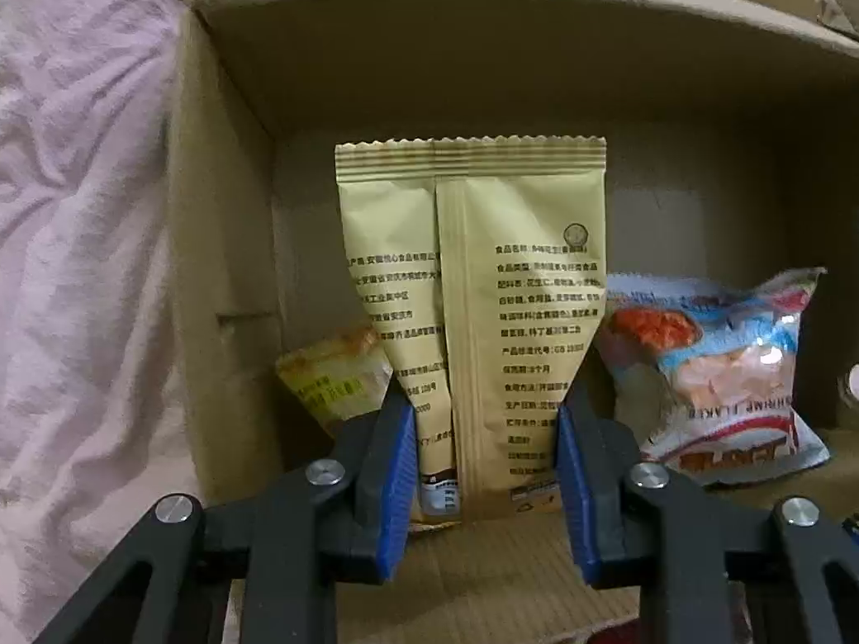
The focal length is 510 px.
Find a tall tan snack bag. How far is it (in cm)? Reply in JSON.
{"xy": [520, 205], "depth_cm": 10.7}
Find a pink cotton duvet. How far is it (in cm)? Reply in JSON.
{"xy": [61, 376], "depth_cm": 17.7}
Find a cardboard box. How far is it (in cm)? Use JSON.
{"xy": [745, 90], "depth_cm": 19.8}
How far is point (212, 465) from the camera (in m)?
0.102
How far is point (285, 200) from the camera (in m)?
0.203
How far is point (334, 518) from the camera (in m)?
0.071
